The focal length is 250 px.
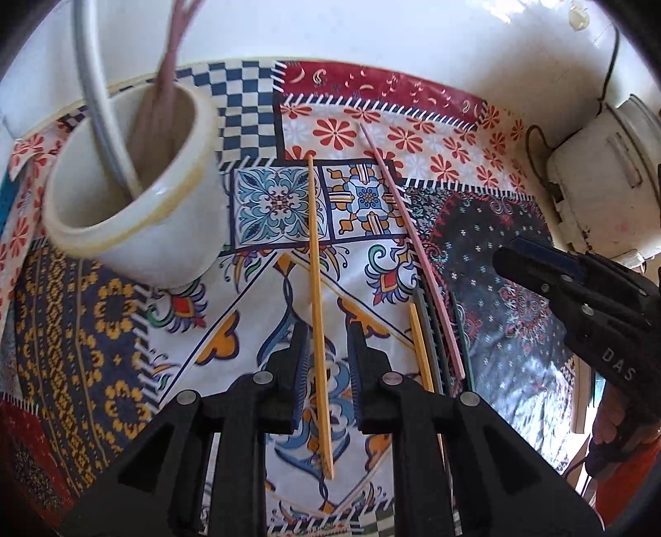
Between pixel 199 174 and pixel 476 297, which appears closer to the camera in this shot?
pixel 199 174

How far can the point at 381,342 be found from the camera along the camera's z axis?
164 mm

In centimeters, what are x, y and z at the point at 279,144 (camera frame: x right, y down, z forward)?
(-4.2, -9.9, 18.9)

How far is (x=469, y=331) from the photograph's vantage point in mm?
183

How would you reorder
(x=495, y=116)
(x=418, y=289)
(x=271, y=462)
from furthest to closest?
(x=495, y=116) → (x=418, y=289) → (x=271, y=462)

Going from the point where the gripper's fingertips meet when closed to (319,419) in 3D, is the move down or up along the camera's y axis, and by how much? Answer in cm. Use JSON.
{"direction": "down", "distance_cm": 6.1}

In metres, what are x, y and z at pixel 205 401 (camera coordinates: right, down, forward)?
(-0.039, 0.042, 0.064)

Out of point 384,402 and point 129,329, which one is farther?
point 129,329

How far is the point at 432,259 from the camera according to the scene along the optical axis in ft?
0.626

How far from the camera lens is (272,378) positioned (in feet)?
0.255

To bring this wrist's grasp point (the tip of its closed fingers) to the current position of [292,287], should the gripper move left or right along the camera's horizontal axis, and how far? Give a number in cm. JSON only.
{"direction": "left", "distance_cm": 2.4}

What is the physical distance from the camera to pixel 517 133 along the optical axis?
26.7cm

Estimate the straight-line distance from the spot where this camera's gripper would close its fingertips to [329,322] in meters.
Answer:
0.029

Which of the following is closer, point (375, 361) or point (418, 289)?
point (375, 361)

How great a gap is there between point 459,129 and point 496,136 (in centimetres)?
7.5

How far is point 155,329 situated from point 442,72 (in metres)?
0.352

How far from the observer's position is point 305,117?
0.665 ft

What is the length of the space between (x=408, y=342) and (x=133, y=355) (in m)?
0.190

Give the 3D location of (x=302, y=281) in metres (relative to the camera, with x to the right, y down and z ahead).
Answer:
(-0.018, 0.010, 0.162)

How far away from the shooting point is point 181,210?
0.078 metres

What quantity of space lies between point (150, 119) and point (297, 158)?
0.402 ft

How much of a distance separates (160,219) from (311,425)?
142 mm

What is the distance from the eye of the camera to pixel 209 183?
9.4 cm

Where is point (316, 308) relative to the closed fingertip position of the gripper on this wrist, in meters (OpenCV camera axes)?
(-0.009, -0.008, 0.026)

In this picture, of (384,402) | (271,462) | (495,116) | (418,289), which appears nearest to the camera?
(384,402)

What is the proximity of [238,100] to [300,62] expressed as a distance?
0.222 feet

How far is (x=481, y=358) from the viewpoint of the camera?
17.8 centimetres
